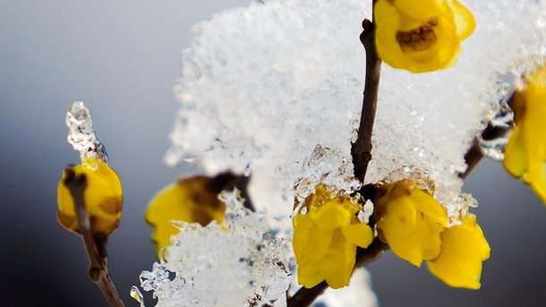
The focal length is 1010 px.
Roughly how long would you say the cluster of yellow flowers at pixel (394, 228) is? (in centimetres) Answer: around 2.9 cm
